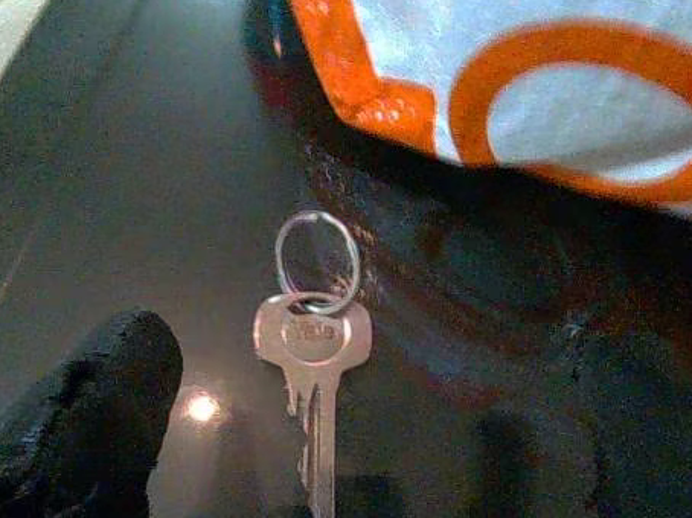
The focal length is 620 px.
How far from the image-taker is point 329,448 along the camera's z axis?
178mm

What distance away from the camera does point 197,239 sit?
0.710 ft

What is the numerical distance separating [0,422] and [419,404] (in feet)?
0.437

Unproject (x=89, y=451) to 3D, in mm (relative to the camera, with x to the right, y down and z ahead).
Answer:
(-30, 22, 69)

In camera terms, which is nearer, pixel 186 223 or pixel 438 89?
pixel 438 89

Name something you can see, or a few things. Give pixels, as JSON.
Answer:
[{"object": "ring", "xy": [357, 270]}]

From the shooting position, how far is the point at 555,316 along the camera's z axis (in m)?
0.192

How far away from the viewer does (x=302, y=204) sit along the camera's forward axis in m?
0.219

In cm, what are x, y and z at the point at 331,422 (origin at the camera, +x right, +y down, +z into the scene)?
(-0.4, 4.9, 18.1)

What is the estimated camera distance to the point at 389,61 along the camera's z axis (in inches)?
6.74

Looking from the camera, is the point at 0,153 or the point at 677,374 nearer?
the point at 677,374

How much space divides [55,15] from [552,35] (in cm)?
22.5

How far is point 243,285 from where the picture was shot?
0.208 metres

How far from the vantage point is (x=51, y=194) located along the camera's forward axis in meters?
0.229

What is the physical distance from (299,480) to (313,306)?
5.4cm

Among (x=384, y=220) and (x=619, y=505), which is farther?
(x=384, y=220)

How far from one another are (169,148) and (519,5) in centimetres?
14.5

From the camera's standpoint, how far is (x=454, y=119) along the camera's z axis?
167mm
